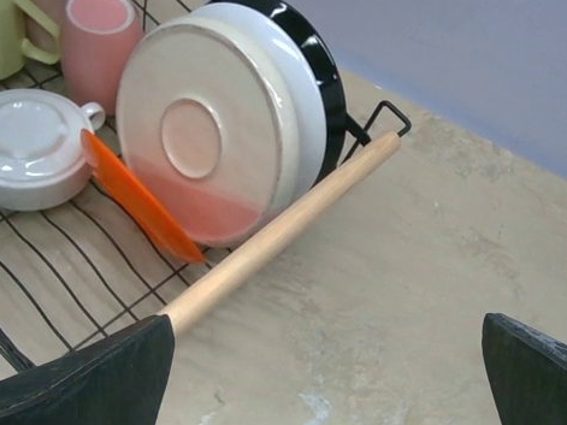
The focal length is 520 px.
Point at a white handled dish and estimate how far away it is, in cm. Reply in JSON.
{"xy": [25, 170], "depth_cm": 43.2}
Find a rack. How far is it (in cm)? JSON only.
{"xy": [57, 275], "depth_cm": 44.8}
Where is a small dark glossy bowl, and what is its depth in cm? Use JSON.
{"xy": [270, 5], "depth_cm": 44.0}
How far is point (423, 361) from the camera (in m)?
0.529
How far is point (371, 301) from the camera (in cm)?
54.5
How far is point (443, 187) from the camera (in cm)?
65.7
